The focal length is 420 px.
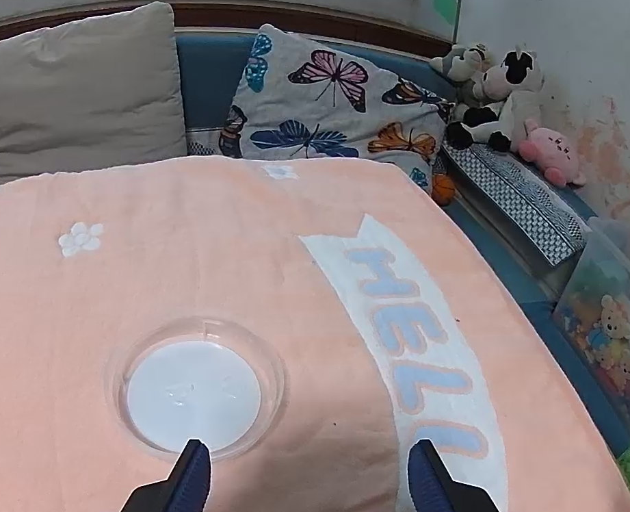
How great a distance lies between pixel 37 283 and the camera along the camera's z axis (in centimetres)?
25.6

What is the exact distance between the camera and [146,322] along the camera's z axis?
246 millimetres

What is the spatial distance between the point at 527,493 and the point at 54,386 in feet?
0.92

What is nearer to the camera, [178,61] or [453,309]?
[453,309]

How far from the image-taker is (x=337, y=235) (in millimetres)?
363

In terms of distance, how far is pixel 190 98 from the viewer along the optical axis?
1016 mm

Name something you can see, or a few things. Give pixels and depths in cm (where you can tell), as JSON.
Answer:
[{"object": "peach blanket", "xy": [34, 322], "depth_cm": 22.8}, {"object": "clear plastic lid", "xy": [195, 393]}]

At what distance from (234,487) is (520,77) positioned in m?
1.25

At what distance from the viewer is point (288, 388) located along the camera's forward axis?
22.7 centimetres

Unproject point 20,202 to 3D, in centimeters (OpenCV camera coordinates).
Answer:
(-27.8, -6.6, 33.1)

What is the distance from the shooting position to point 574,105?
1.02 metres

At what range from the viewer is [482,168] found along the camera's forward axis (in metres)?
1.12

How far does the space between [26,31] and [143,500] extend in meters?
1.53

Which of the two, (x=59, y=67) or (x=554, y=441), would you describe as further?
(x=59, y=67)

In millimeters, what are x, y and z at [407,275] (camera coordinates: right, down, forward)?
(75, 15, 337)

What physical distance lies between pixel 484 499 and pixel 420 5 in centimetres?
201.8

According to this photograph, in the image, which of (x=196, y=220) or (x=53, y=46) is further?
(x=53, y=46)

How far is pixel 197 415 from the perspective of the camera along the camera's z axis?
0.661ft
